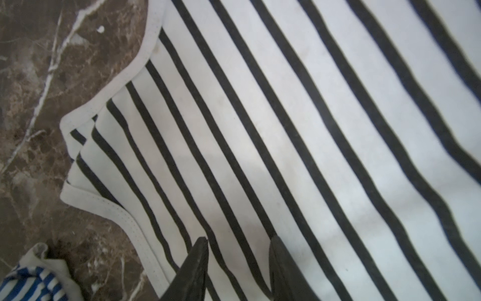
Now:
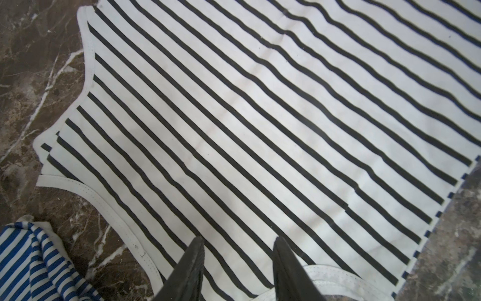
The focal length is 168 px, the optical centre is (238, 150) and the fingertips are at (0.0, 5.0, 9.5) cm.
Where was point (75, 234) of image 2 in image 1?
[94, 284]
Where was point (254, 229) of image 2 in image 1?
out of view
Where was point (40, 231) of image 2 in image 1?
[51, 279]
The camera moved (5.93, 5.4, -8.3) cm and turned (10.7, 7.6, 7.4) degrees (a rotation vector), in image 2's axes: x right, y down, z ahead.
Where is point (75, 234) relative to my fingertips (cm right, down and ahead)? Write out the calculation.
Match in image 1: (94, 284)
Lens distortion: small
With the camera's turn undone = (94, 284) rotated by (-10.7, -7.6, -7.4) degrees = (37, 403)
Disparity in y = 403 − 234 = 169 px
Pixels from centre = 403 − 150 = 253 px
Depth = (focal length × move down − pixels from centre × move ahead) ÷ disparity = (168 × 5.4 − 253 × (-8.3)) ÷ 169 = (907.2 − (-2099.9)) ÷ 169 = 3007.1 ÷ 169 = 17.8 cm
Right of the camera ≈ -17.3 cm
Down from the camera ≈ 8.4 cm
Offset = (right, down, depth) − fingertips = (-17.3, 8.4, 17.8) − (0.0, 5.0, 9.5) = (-17.3, 3.4, 8.3) cm
Between the fingers? no
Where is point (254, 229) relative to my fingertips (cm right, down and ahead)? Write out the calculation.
Match in image 1: out of view, so can't triangulate
Estimated depth ≈ 15.9 cm
Right of the camera ≈ 1.6 cm
Down from the camera ≈ 7.0 cm
Offset = (right, down, depth) − fingertips = (1.6, 7.0, 15.9) − (0.0, 5.0, 9.5) = (1.6, 2.0, 6.4) cm
Between the fingers? no
